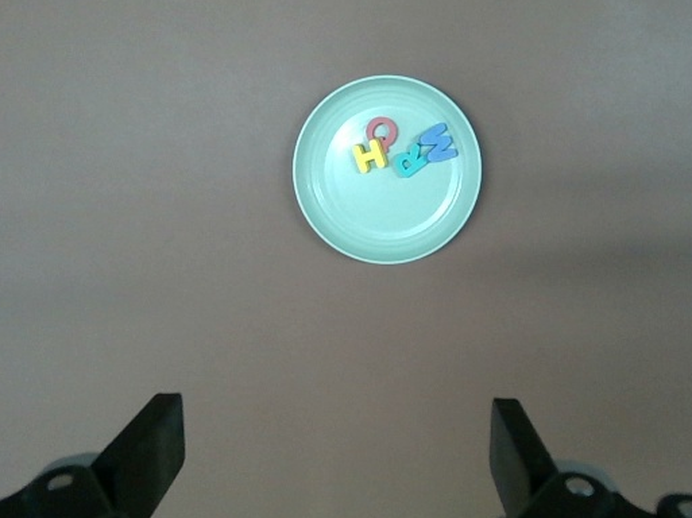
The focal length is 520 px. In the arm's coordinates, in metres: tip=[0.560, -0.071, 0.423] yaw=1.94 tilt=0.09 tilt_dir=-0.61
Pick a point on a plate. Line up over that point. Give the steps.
Plate: at (391, 211)
Where the gripper would land: (390, 230)
Offset right in the image ≈ 0.003 m
Offset up in the image ≈ 0.021 m
Image right, in the arm's axes = (cos(yaw), sin(yaw)) = (cos(1.94), sin(1.94)) = (-0.361, 0.933)
Image up, in the arm's axes = (-sin(yaw), cos(yaw)) = (-0.933, -0.361)
Move = offset right · image right + offset up · image up = 0.003 · (-0.361, 0.933) + 0.021 · (-0.933, -0.361) = (-0.021, -0.005) m
Goal = tip + move = (0.560, -0.071) + (-0.021, -0.005) = (0.539, -0.076) m
Distance to move = √((-0.021)² + (-0.005)²) = 0.022 m
Lined up already (within 0.02 m)? 0.022 ≥ 0.02, so no
